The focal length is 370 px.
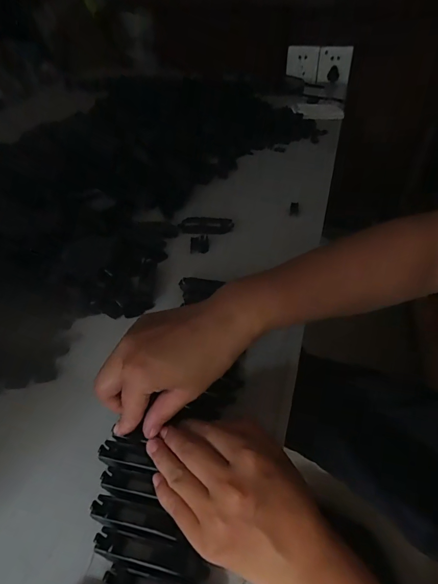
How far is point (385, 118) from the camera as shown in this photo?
138.4 centimetres

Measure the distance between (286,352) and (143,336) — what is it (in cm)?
15.6

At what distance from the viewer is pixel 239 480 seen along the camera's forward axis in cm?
21.8

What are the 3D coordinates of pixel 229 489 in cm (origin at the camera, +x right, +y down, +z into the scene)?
(0.6, 11.7, 21.6)

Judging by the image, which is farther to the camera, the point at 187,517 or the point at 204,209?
the point at 204,209

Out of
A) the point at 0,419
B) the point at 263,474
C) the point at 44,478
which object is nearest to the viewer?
the point at 263,474

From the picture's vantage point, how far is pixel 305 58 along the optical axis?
40.97 inches

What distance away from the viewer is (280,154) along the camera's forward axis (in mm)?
724

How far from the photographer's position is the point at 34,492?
10.83 inches

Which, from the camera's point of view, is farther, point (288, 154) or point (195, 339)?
point (288, 154)

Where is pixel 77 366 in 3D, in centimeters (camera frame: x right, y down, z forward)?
(-13.8, 7.3, 36.2)

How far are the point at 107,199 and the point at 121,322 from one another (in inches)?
7.48

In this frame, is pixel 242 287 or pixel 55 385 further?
pixel 55 385

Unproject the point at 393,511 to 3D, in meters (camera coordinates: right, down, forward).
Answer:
(0.189, 0.239, 0.397)

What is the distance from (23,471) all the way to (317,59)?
45.46 inches

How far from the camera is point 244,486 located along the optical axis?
0.709ft

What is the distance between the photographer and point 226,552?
0.705 feet

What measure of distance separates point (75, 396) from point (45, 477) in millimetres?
72

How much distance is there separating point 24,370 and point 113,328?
0.09 metres

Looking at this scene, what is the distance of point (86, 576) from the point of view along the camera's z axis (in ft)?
0.77

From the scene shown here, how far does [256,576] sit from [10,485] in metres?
0.19

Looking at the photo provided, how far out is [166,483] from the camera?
249 millimetres

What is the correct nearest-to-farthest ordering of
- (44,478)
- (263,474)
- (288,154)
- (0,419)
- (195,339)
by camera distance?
(263,474)
(195,339)
(44,478)
(0,419)
(288,154)
